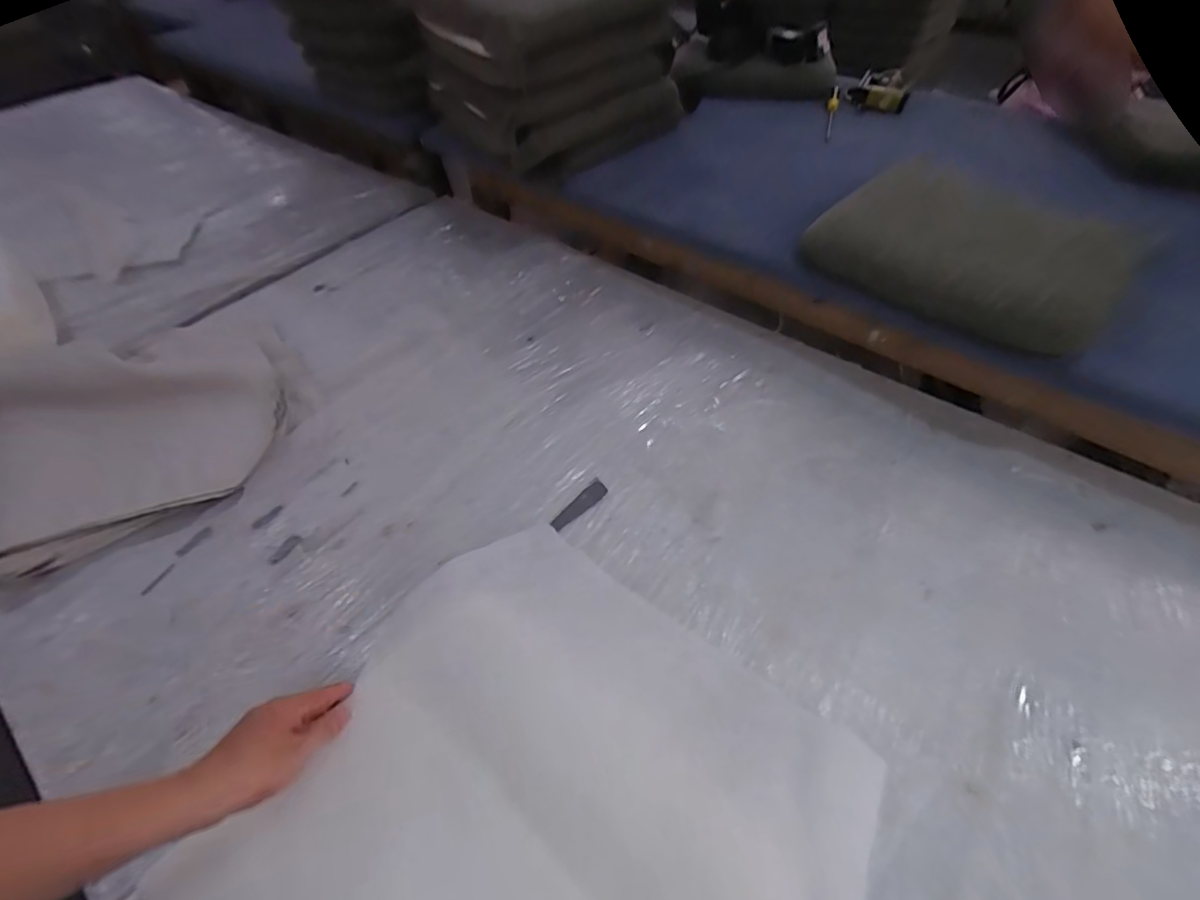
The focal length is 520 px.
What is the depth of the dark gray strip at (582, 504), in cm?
78.5
